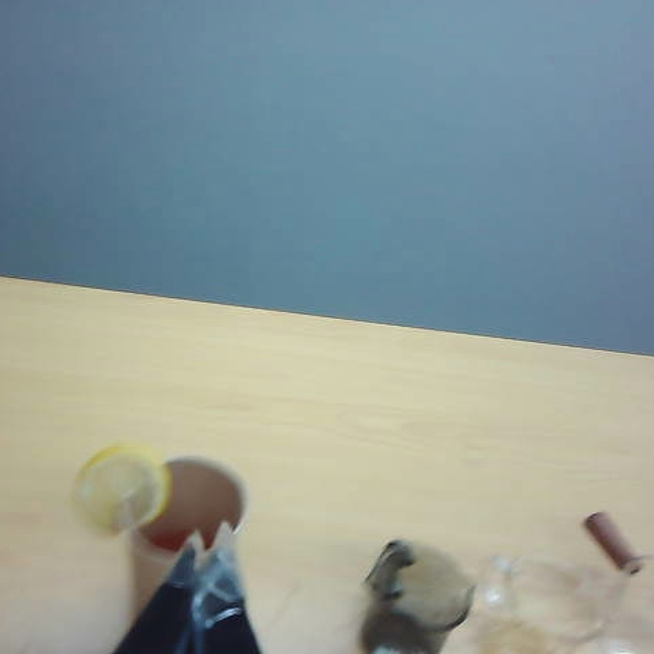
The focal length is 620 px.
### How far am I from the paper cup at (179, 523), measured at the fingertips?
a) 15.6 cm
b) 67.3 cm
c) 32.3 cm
c

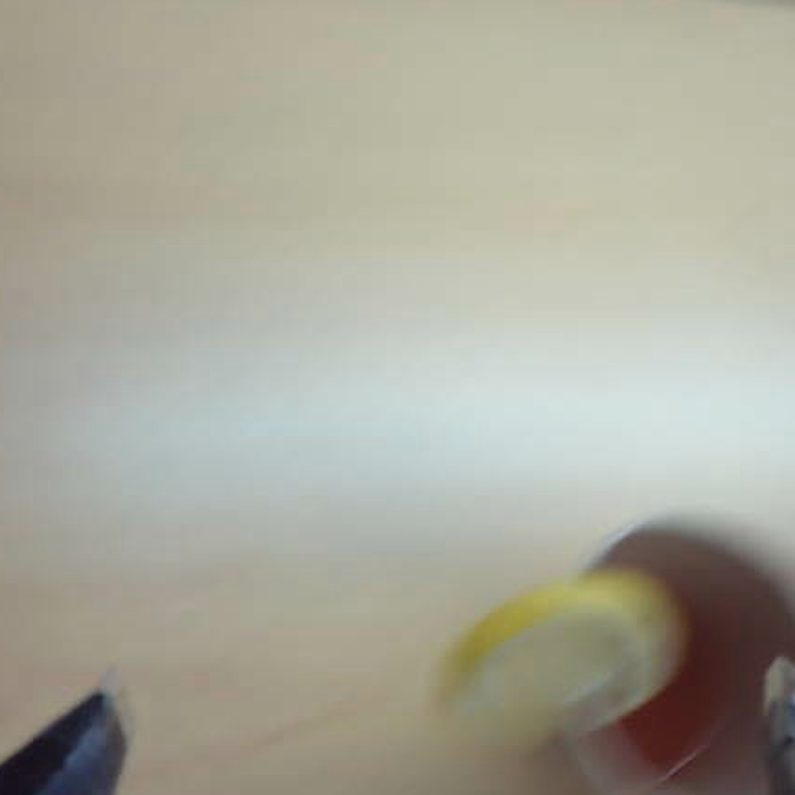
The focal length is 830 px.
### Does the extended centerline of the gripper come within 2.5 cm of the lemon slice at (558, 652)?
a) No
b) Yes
a

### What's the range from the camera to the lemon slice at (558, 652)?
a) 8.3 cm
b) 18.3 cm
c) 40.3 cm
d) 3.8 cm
b

